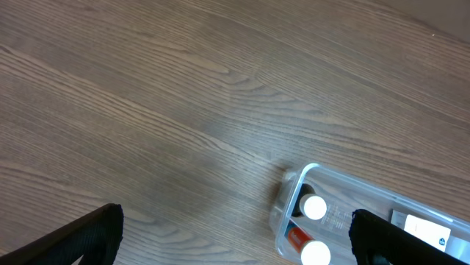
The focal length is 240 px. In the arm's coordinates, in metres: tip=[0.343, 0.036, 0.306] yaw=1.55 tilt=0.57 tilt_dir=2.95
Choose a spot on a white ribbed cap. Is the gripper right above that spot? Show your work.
White ribbed cap: pixel (311, 253)
Spot straight below the gripper: (213, 172)
Gap right in the image ~ 0.109 m
Gap up in the image ~ -0.083 m
Image right, in the arm's axes = (cos(yaw), sin(yaw)) = (cos(1.55), sin(1.55)) = (0.021, 1.000)
Image up, in the arm's axes = (-sin(yaw), cos(yaw)) = (-1.000, 0.021)
Move = gap right * image right + gap up * image up = 0.109 * (0.021, 1.000) + (-0.083) * (-1.000, 0.021) = (0.085, 0.107) m
Target = tip + move = (0.343, 0.036) + (0.085, 0.107) = (0.428, 0.143) m
Length of the move = sqrt(0.085**2 + 0.107**2) = 0.137 m
Lined up (within 0.02 m)? 0.137 >= 0.02, so no
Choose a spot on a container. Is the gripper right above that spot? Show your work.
Container: pixel (349, 194)
Spot straight below the gripper: (213, 172)
Gap right in the image ~ 0.243 m
Gap up in the image ~ -0.037 m
Image right, in the arm's axes = (cos(yaw), sin(yaw)) = (cos(1.55), sin(1.55)) = (0.021, 1.000)
Image up, in the arm's axes = (-sin(yaw), cos(yaw)) = (-1.000, 0.021)
Move = gap right * image right + gap up * image up = 0.243 * (0.021, 1.000) + (-0.037) * (-1.000, 0.021) = (0.042, 0.242) m
Target = tip + move = (0.343, 0.036) + (0.042, 0.242) = (0.385, 0.278) m
Length of the move = sqrt(0.042**2 + 0.242**2) = 0.246 m
Lined up (within 0.02 m)? 0.246 >= 0.02, so no
